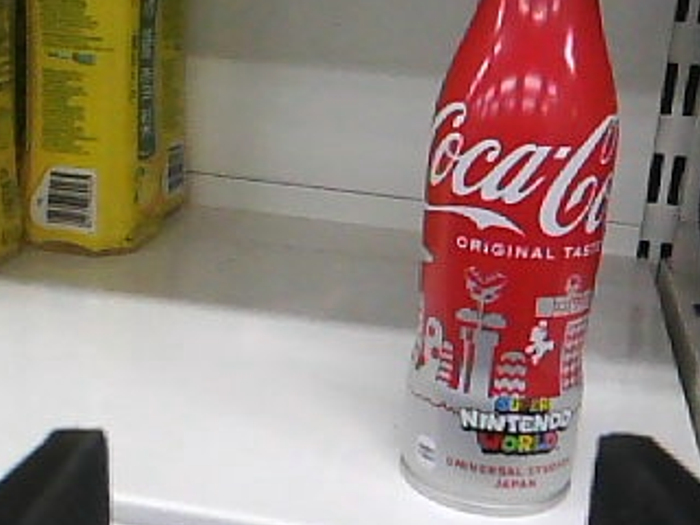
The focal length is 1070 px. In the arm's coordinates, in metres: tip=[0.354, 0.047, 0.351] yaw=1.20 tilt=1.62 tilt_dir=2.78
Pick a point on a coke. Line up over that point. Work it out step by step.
Coke: at (521, 154)
Going straight down, the gripper lands: below the picture
Gap right in the picture ≈ 0.042 m
Gap up in the picture ≈ 0.166 m
Picture right, in the arm's axes = (cos(yaw), sin(yaw)) = (cos(1.20), sin(1.20)) = (0.362, 0.932)
Picture up, in the arm's axes = (-sin(yaw), cos(yaw)) = (-0.932, 0.362)
Move = gap right * picture right + gap up * picture up = 0.042 * (0.362, 0.932) + 0.166 * (-0.932, 0.362) = (-0.140, 0.099) m
Goal = tip + move = (0.354, 0.047) + (-0.140, 0.099) = (0.214, 0.146) m
Distance to move = sqrt((-0.140)^2 + 0.099^2) = 0.171 m
Lined up before moving (within 0.02 m)? 0.171 >= 0.02, so no
